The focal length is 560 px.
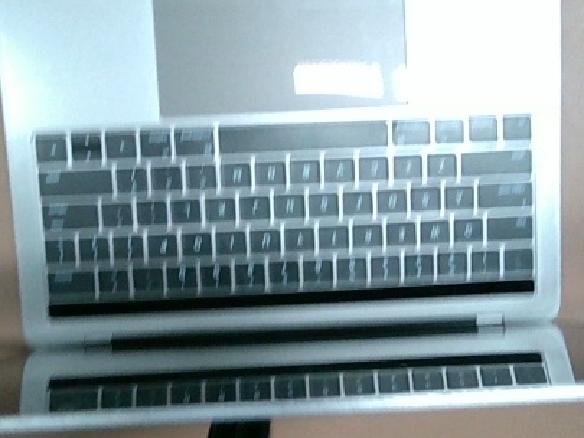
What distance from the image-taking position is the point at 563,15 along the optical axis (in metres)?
0.310

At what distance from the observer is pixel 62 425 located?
0.285 metres

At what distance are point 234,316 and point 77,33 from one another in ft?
0.574

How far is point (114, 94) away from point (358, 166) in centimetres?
13.8

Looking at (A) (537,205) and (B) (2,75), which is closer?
(B) (2,75)

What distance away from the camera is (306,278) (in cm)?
31.1

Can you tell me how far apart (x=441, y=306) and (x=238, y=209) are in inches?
4.98

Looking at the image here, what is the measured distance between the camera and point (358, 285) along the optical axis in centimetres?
31.3

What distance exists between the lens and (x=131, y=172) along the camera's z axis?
302mm

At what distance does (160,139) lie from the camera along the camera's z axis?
30.1 centimetres

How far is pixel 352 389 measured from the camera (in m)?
0.291

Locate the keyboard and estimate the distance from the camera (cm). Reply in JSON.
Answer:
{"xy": [283, 212], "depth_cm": 30.8}

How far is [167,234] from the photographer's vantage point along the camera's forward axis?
30.6 cm

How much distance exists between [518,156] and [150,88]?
20.5 cm

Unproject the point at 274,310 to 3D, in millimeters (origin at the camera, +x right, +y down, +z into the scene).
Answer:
(-10, 51, 312)

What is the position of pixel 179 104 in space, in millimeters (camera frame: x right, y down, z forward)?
(-61, -62, 300)
